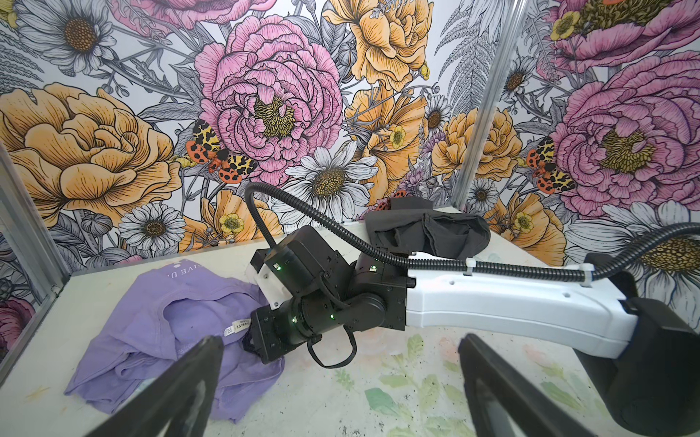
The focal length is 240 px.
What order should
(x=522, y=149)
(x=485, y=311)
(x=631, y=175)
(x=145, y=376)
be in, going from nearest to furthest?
1. (x=485, y=311)
2. (x=145, y=376)
3. (x=631, y=175)
4. (x=522, y=149)

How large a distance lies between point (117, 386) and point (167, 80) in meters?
0.49

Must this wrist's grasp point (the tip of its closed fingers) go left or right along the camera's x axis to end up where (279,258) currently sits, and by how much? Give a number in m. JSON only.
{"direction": "left", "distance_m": 0.068}

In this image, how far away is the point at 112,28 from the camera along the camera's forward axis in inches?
16.73

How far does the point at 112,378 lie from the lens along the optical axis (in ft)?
1.13

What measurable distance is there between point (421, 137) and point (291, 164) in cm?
43.6

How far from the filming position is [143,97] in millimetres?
479

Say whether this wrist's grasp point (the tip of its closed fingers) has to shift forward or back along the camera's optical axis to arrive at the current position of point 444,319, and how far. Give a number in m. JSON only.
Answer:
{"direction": "forward", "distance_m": 0.153}

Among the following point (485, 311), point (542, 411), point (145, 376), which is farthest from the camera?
point (145, 376)

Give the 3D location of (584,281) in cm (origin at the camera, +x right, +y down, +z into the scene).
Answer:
(22.6, 6.1, 22.9)

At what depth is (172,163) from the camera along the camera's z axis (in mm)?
547

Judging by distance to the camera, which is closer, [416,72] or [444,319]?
[444,319]

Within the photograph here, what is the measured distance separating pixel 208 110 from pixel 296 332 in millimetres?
471

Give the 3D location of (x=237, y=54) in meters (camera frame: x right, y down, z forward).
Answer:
(-0.219, -0.306, 0.514)

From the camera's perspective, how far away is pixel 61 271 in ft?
1.74

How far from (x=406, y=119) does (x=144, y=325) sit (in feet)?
2.46

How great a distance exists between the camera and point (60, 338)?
409mm

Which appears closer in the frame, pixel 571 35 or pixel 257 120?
pixel 257 120

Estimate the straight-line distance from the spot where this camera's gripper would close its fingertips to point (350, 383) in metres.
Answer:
0.35

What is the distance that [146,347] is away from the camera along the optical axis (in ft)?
1.12

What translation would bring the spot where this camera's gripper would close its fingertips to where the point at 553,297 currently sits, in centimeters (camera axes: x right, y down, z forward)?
(18.8, 2.0, 12.3)

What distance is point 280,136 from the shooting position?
0.62 m

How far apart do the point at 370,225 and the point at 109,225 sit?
2.052 ft

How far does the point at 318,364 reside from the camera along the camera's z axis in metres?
0.40

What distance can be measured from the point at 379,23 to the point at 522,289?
0.63 meters

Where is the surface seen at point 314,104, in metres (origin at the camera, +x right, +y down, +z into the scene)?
(-0.069, -0.252, 0.621)

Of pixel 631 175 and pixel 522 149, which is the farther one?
pixel 522 149
